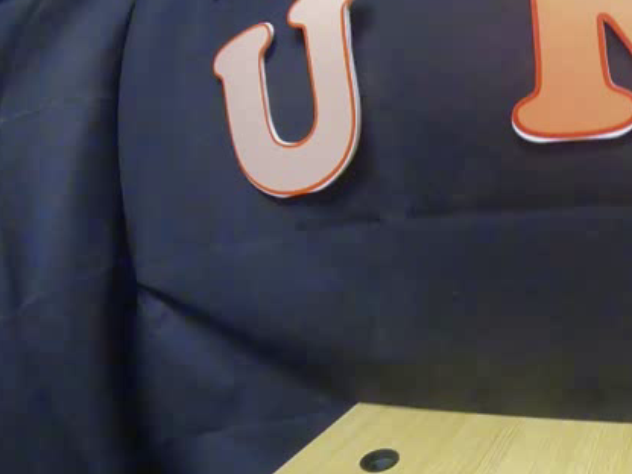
**Question:** distance from camera to the spot at pixel (590, 344)?
A) 44.0 cm B) 68.6 cm
**Answer:** A)

**Question:** The spot at pixel (429, 87) and the spot at pixel (590, 344): distance?
A) 59.2 cm B) 35.2 cm C) 20.9 cm D) 12.4 cm
**Answer:** B)

**Question:** How far off is the spot at pixel (597, 325) from the spot at pixel (412, 0)?
A) 130.4 cm B) 44.6 cm C) 76.3 cm
**Answer:** B)

**Question:** Find the distance between the spot at pixel (228, 198) and the spot at pixel (527, 379).
A) 49.4 cm B) 96.6 cm
**Answer:** A)

**Question:** What's the camera depth reading for the spot at pixel (527, 379)?
A) 50.5 cm B) 92.6 cm
**Answer:** A)

**Question:** What is the depth separation between the spot at pixel (429, 87) and the spot at pixel (219, 216), the farther of the two?
A) 119.7 cm B) 42.4 cm C) 71.3 cm D) 25.2 cm
**Answer:** D)

**Question:** Along the viewing direction, how far away is the spot at pixel (597, 325)?
A) 42.8 cm B) 74.1 cm C) 128.3 cm
**Answer:** A)

